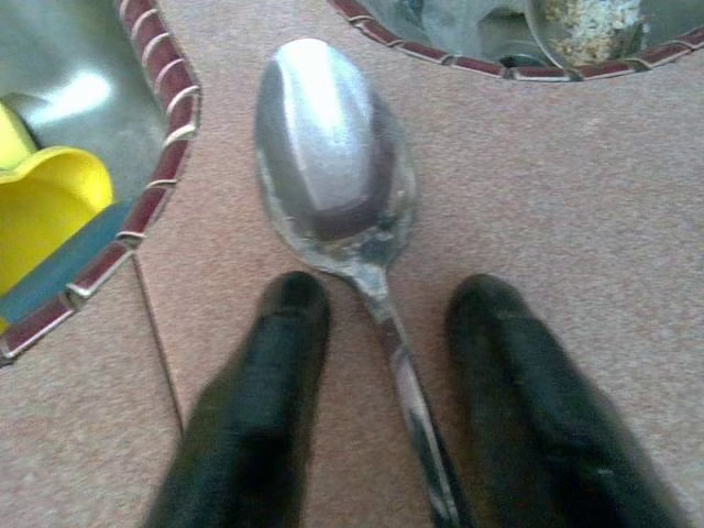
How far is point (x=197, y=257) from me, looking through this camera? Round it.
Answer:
The camera is 5 inches from point (x=197, y=257).
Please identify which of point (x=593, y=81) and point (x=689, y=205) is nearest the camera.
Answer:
The nearer one is point (x=689, y=205).
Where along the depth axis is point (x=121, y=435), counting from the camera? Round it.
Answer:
The camera is 4 inches from point (x=121, y=435).
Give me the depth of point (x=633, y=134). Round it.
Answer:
Estimated at 5 inches.
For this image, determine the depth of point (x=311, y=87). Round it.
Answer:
Somewhere near 4 inches.
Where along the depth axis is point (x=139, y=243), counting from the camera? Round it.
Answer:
It's 5 inches away.
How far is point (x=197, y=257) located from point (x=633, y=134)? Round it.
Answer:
It comes to 5 inches.
